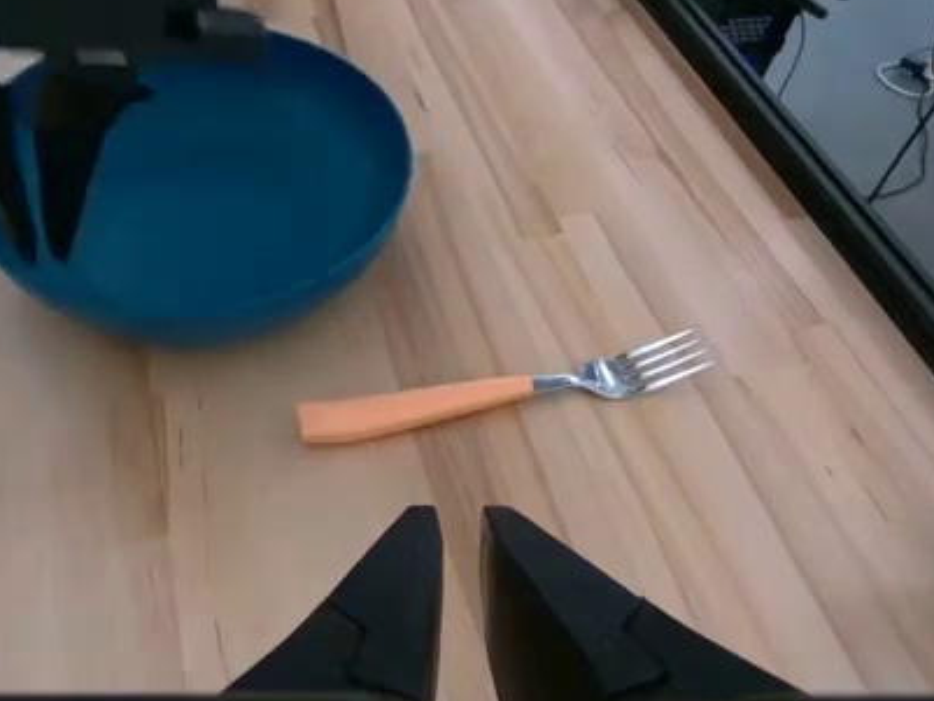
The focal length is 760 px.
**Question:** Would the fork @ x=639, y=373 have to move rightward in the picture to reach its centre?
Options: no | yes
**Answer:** no

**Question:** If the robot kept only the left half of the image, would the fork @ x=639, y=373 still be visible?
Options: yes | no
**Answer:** no

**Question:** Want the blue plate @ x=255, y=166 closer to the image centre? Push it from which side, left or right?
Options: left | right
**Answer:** left

